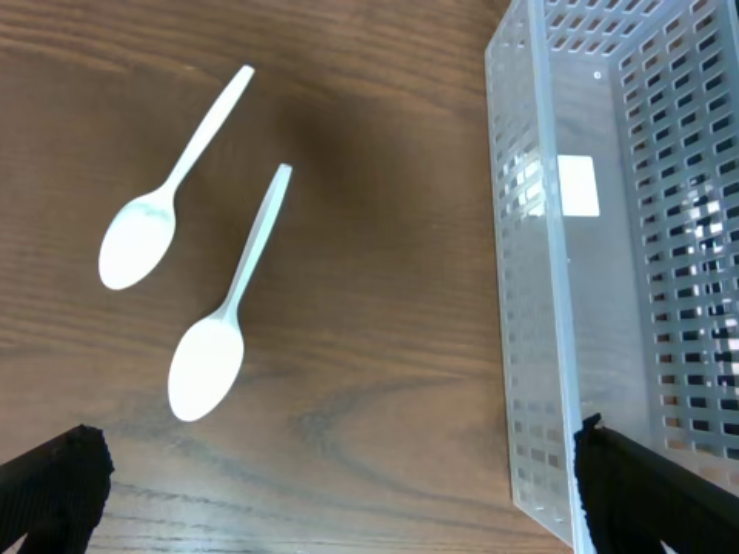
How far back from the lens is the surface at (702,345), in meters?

0.313 meters

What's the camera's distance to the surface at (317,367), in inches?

12.0 inches

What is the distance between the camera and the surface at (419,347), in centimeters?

32.1 centimeters

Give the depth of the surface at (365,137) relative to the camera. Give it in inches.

13.4 inches

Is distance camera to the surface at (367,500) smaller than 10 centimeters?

No

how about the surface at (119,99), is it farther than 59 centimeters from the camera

No

